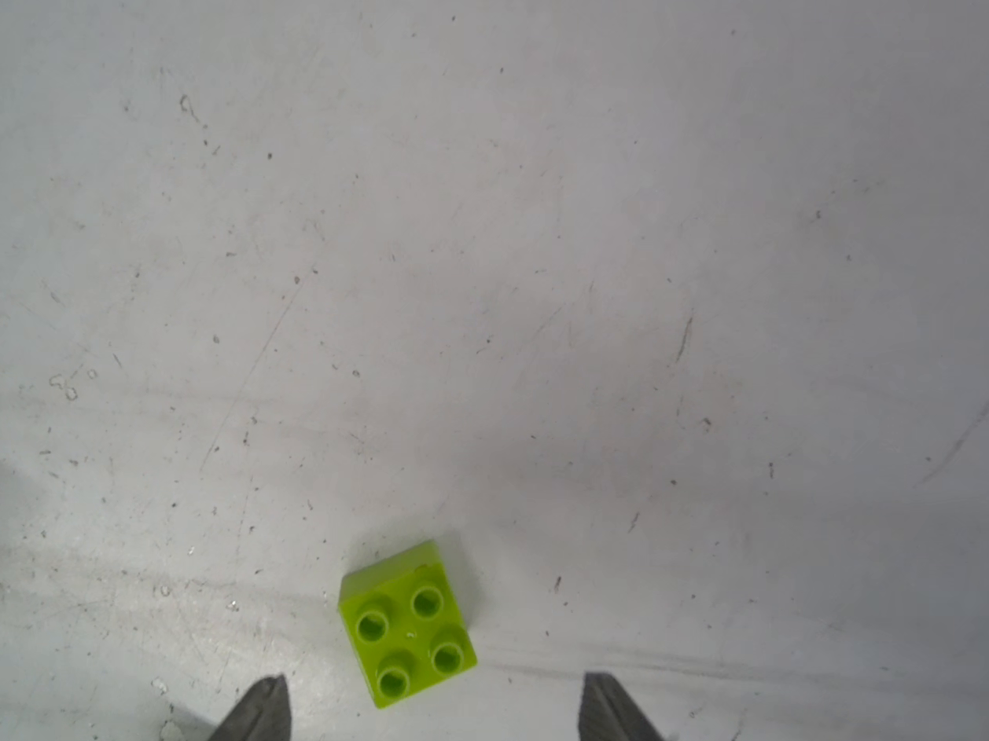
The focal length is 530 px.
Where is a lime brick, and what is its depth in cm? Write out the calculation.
Location: (406, 629)
Endpoints: (352, 645), (457, 604)
Apparent size = √((457 − 352)² + (645 − 604)²) = 113 px
Real size ≈ 3.1 cm
Distance from the camera = focal length × real size ÷ apparent size = 530 × 3.1 ÷ 113 = 14.5 cm
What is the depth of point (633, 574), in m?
0.176
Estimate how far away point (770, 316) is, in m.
0.179
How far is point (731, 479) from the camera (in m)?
0.180
